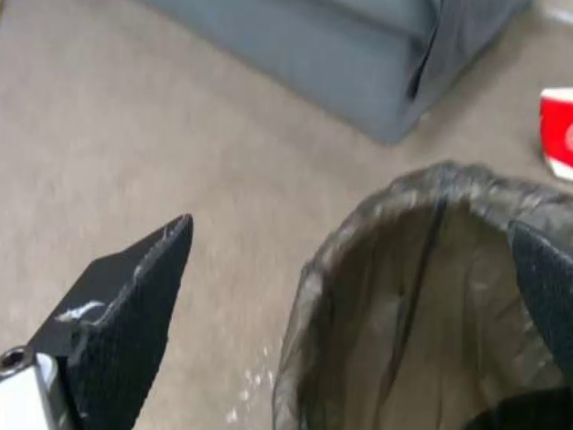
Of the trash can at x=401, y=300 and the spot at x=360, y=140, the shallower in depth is the trash can at x=401, y=300.
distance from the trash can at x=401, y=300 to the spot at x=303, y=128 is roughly 18.8 inches
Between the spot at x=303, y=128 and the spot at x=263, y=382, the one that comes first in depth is the spot at x=263, y=382.
